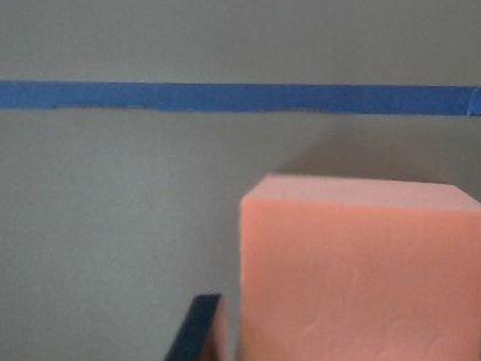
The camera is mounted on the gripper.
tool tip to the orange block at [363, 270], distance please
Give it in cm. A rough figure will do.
3 cm
